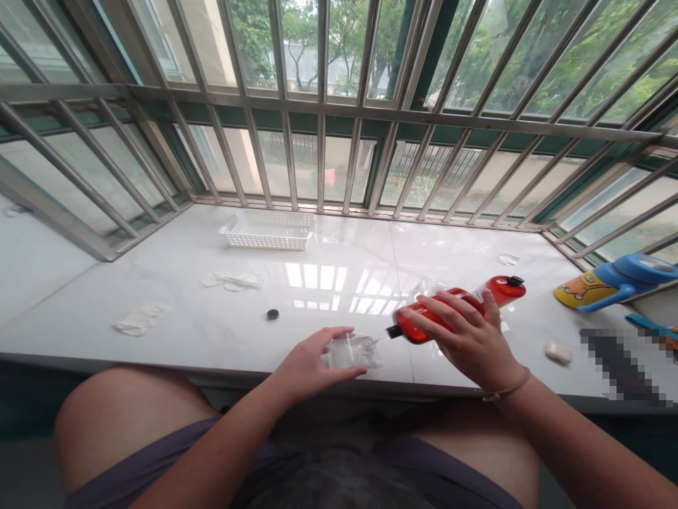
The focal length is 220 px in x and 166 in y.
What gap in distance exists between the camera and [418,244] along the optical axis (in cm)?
97.7

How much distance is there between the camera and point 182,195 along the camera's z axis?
0.849m

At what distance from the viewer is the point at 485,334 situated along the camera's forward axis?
0.287m

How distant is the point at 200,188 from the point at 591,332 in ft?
4.451

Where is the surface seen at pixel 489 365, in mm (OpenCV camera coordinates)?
(195, 188, 277)

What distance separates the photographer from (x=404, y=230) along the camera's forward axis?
0.889 m

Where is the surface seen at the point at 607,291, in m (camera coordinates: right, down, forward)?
(0.626, 0.115, 0.489)

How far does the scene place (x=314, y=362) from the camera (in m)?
0.332

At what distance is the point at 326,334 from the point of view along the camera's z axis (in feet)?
1.192

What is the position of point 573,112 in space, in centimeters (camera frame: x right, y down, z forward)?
(62.8, -50.0, 55.3)

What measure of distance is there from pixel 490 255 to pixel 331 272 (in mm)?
795

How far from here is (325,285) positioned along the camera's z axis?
1383 mm

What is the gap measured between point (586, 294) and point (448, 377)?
1.481ft

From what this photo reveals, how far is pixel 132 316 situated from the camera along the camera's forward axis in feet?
1.594

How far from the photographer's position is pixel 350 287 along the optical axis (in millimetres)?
1591

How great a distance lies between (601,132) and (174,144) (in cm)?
123.4
